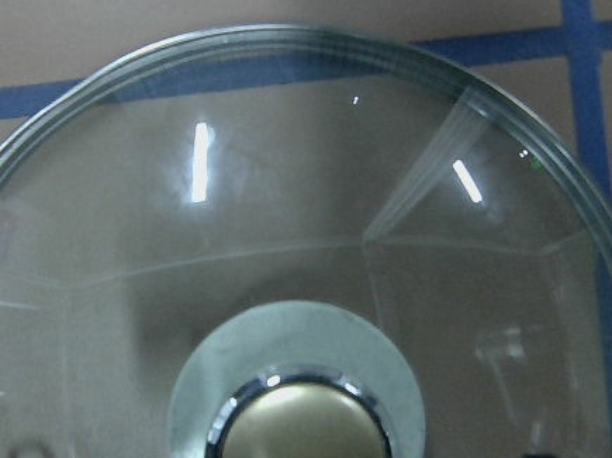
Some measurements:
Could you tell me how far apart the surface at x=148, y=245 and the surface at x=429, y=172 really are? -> My estimate is 9.4 centimetres.
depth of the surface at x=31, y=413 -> The depth is 20.2 centimetres.
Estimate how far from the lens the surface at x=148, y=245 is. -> About 20.6 centimetres from the camera.
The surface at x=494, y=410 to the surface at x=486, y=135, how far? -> I'd say 9.0 centimetres.
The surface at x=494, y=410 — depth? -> It's roughly 21.4 centimetres from the lens.
